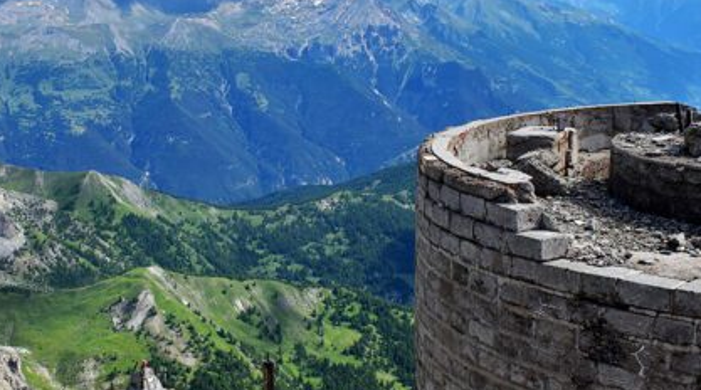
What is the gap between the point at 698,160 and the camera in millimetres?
17422

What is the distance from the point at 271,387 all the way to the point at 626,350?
986 inches

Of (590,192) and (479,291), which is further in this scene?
(590,192)

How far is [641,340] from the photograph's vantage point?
12958 mm

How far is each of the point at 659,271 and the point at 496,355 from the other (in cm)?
217

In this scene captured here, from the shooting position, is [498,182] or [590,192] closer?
[498,182]

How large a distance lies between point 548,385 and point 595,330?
1.00 metres

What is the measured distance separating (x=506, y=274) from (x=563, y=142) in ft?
28.2

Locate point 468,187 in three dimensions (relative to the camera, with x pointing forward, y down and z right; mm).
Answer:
(15256, -88, 1487)

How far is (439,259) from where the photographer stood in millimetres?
16112

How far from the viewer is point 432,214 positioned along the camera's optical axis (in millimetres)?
16420

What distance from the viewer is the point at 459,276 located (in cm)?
1546

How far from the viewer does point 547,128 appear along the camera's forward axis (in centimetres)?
2345

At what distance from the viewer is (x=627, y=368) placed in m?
13.1

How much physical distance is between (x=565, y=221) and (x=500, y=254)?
10.2ft

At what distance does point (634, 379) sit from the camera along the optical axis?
13.0 meters

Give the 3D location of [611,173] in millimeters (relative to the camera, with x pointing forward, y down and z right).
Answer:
(19346, -320, 4137)

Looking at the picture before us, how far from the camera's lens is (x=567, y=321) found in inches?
537

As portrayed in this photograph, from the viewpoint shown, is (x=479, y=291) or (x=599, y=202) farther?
(x=599, y=202)

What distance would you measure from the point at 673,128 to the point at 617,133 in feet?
4.75

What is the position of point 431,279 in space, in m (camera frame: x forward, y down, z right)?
(16.51, 1.19, 1.11)
